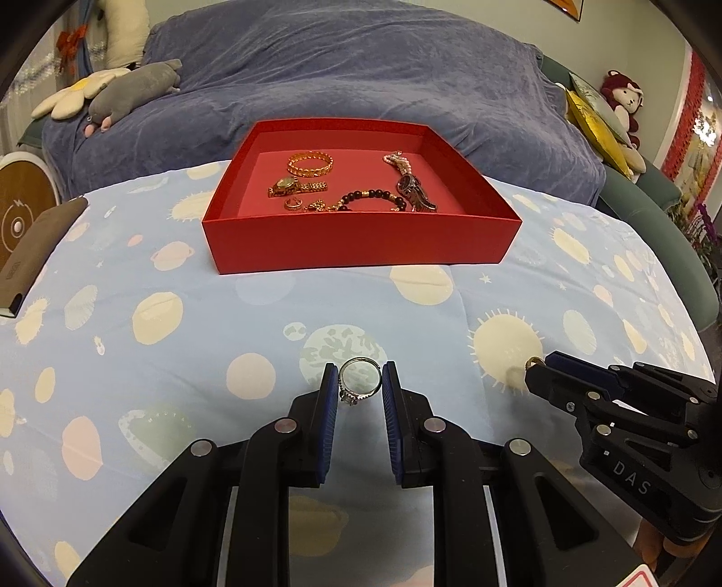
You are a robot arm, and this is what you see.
How big is the depth gap between point (201, 309) and point (399, 453)?
(A) 205 mm
(B) 436 mm
(C) 97 mm
Answer: C
What depth does the camera see point (309, 141) at?
(A) 190 mm
(B) 329 mm
(C) 110 mm
(D) 64 mm
Answer: B
Check if point (334, 296) is closer to camera than point (200, 140).
(A) No
(B) Yes
Answer: B
How far does the camera sit from point (401, 295)?
(A) 712 mm
(B) 302 mm
(C) 464 mm
(D) 197 mm
Answer: D
what is distance of point (435, 235) to the camera
(A) 114 mm
(B) 196 mm
Answer: B
Kindly provide the distance between point (309, 141) and point (435, 235).
(A) 250 mm
(B) 145 mm
(C) 430 mm
(D) 84 mm
Answer: A
